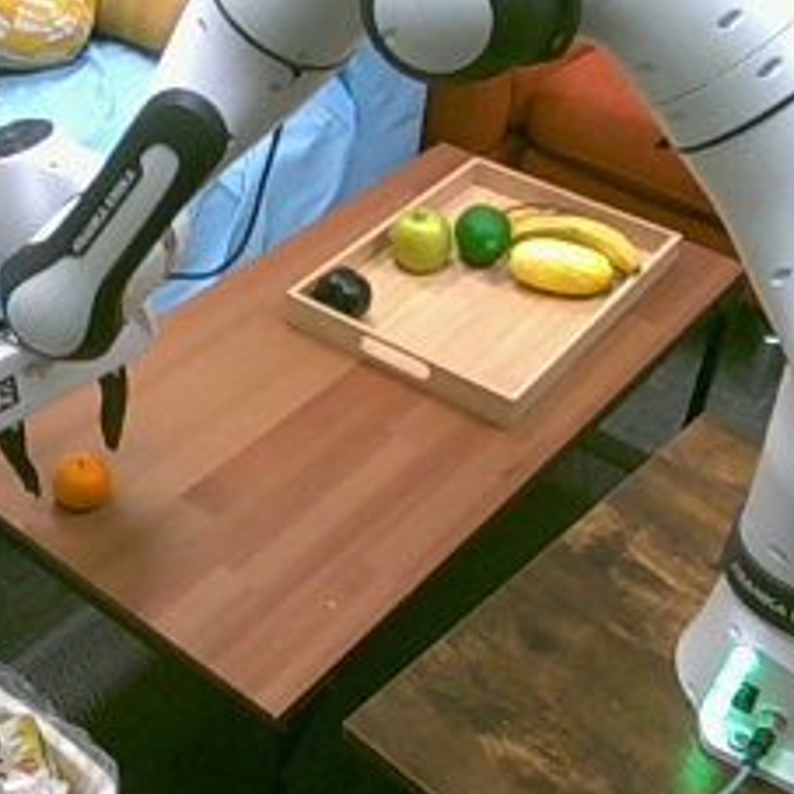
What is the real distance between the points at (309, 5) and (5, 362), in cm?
43.7
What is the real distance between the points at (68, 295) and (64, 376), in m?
0.227
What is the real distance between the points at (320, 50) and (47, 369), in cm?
42.1
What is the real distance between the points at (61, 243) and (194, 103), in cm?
15.1
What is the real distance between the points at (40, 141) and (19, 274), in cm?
12.2
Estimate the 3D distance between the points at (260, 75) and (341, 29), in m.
0.060
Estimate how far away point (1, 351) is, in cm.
115.4
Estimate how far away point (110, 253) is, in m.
0.971
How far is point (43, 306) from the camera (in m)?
0.999
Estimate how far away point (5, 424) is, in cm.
118.6
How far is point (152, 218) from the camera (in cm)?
94.9
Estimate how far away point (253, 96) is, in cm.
91.1
